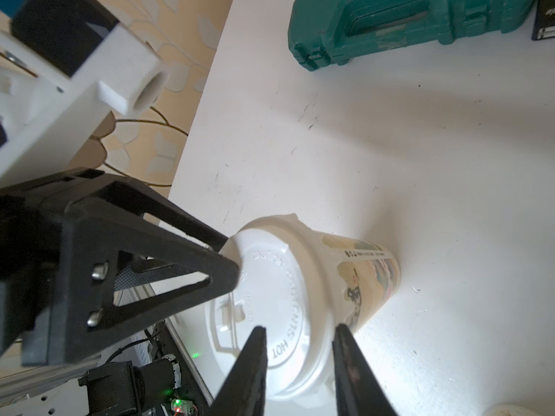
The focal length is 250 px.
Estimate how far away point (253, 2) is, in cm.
46.8
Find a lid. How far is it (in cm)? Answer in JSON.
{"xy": [266, 301], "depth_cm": 13.1}
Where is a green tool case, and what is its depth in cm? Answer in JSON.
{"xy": [349, 21], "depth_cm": 28.9}
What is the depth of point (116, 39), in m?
0.103
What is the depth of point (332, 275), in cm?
12.6
